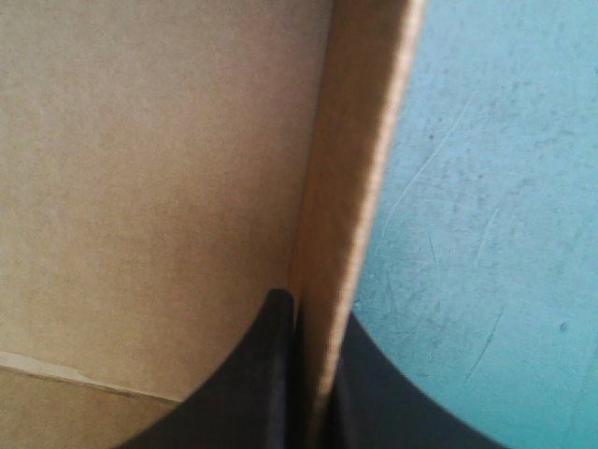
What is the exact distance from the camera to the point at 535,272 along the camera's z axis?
23.5 cm

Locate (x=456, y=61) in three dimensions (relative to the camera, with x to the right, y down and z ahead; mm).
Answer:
(80, -72, 236)

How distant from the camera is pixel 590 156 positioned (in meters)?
0.23

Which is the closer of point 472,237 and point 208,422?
point 208,422

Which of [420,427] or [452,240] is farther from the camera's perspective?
[452,240]

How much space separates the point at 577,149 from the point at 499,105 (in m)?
0.04

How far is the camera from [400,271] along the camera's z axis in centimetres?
23.6

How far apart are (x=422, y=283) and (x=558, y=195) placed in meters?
0.08

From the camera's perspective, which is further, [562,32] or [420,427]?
[562,32]

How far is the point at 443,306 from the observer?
236 mm

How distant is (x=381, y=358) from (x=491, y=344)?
6.94 inches

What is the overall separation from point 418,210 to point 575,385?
0.390 ft

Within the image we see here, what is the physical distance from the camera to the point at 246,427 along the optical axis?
0.06m

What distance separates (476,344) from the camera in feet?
0.78

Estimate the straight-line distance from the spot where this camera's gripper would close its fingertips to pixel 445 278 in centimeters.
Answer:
13.6

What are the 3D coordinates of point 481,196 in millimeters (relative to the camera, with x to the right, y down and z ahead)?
(93, -3, 235)

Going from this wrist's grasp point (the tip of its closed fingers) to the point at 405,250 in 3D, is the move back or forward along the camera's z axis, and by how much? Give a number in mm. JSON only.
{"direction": "forward", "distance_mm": 114}

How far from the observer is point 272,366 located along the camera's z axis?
0.08 m

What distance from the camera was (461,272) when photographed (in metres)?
0.24

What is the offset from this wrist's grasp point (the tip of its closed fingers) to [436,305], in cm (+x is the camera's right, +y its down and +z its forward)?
(6.9, 2.0, 11.4)

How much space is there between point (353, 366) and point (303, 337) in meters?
0.03

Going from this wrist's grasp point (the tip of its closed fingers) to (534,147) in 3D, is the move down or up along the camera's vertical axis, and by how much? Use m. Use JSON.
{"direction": "up", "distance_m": 0.060}

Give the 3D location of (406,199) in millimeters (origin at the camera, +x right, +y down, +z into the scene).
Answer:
(56, -2, 236)

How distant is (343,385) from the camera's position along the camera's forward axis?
0.252 feet

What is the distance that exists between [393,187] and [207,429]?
187 millimetres
